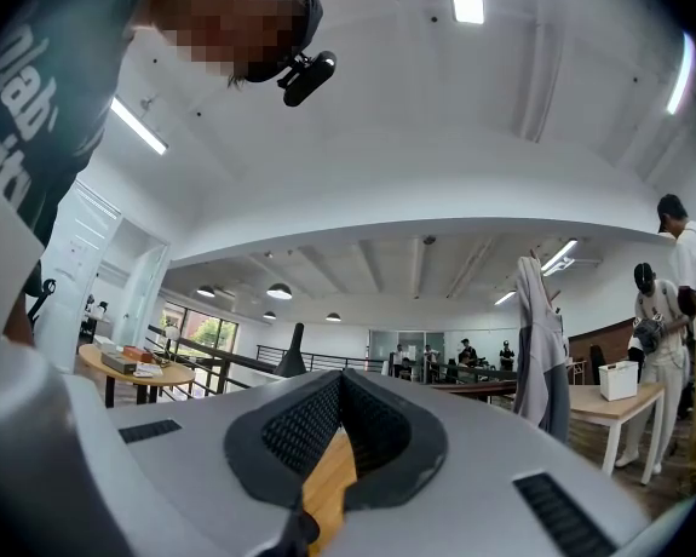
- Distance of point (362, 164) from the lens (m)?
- 1.74 meters
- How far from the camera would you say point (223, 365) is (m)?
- 1.44 meters
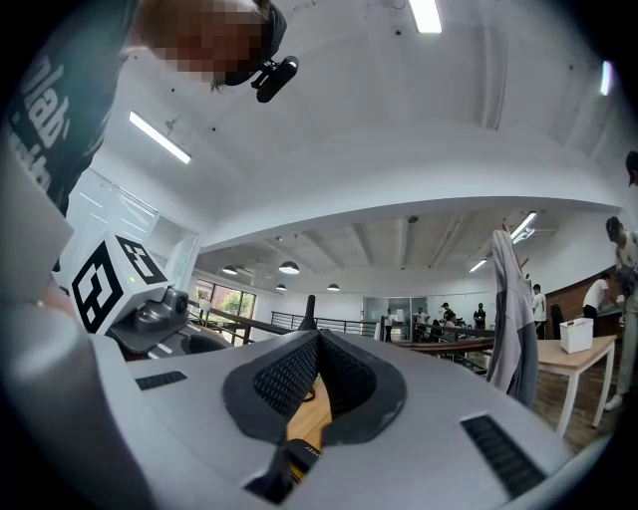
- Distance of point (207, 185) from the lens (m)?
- 2.76 meters
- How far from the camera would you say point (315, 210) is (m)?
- 1.60 meters
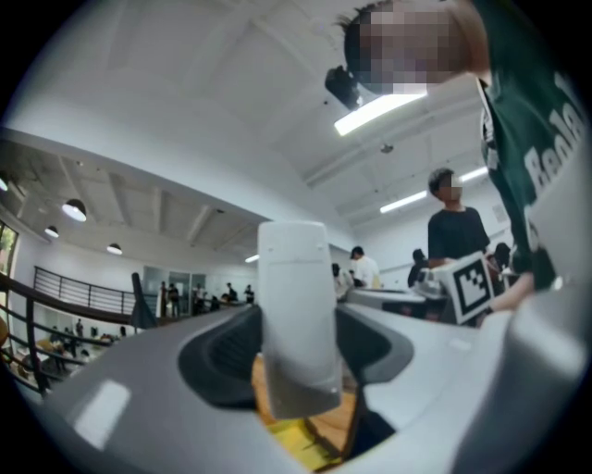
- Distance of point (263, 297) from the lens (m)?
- 0.09 meters
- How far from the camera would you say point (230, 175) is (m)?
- 1.48 meters
